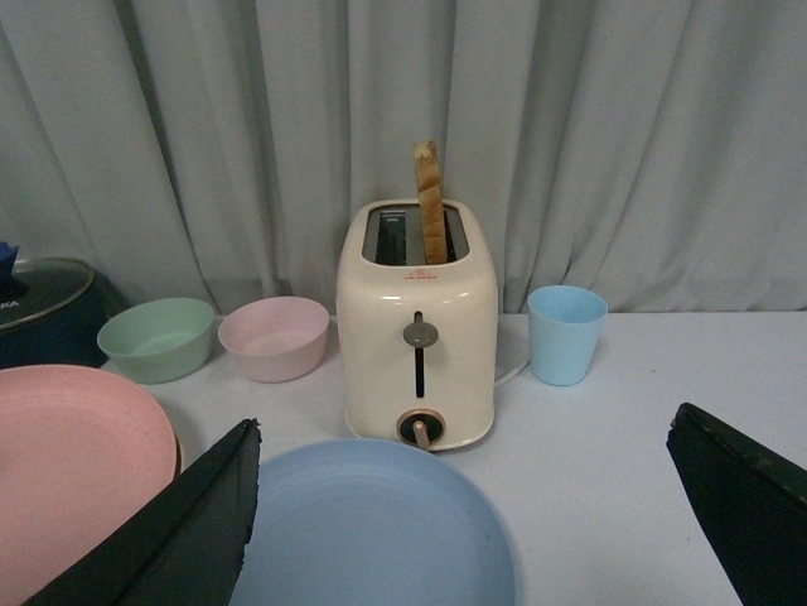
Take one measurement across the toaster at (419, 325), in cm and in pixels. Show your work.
Actual size: about 12.1 cm
Opposite edges: (338, 325), (496, 325)
Size in pixels = 496 - 338 = 158 px
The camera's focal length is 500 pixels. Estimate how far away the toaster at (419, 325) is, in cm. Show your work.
Distance from the camera = focal length * actual size / size in pixels = 500 * 12.1 / 158 = 38.3 cm
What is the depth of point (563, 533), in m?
0.369
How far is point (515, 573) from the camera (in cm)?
30.7
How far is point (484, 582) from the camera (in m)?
0.319
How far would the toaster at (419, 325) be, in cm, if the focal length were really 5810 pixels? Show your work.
Distance from the camera = focal length * actual size / size in pixels = 5810 * 12.1 / 158 = 444.9 cm
